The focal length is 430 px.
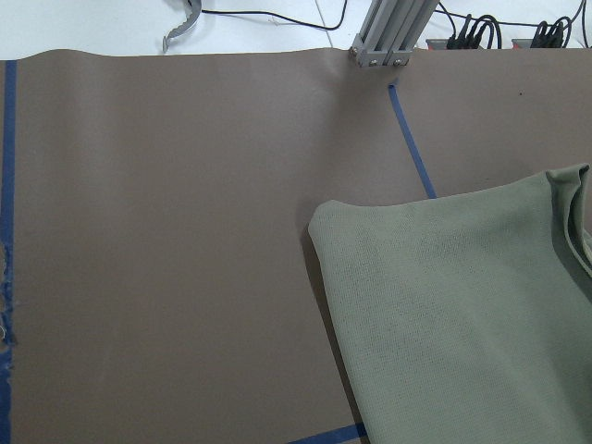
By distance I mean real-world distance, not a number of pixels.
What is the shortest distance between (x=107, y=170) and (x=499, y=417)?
0.40m

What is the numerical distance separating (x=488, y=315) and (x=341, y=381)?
15.8 cm

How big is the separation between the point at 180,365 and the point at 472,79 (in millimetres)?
479

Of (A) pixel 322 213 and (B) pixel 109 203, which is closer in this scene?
(B) pixel 109 203

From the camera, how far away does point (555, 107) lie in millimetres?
556

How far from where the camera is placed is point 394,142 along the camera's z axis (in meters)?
0.47

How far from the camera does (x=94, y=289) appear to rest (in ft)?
1.13

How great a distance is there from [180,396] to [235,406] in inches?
1.65

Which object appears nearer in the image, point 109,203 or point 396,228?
point 109,203

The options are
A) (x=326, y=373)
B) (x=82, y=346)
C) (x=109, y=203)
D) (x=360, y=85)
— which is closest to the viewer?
(x=82, y=346)

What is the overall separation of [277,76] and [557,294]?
37.2cm

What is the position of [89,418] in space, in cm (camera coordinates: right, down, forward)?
(-14.8, 13.9, 30.7)

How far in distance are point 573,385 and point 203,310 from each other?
0.34 meters

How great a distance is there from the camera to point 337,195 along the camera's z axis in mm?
432

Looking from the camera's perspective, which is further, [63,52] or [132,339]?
[63,52]

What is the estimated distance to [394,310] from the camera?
1.272 feet

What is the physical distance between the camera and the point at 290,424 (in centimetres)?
33.1

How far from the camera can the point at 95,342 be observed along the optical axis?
32.9 centimetres

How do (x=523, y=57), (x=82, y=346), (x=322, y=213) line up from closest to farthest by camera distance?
(x=82, y=346), (x=322, y=213), (x=523, y=57)

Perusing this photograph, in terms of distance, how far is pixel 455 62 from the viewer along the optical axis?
0.55 metres

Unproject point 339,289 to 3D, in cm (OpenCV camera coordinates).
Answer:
(3.9, 5.9, 38.6)

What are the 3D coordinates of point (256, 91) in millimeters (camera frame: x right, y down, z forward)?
(-43, -144, 466)

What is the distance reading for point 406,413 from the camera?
0.35 meters
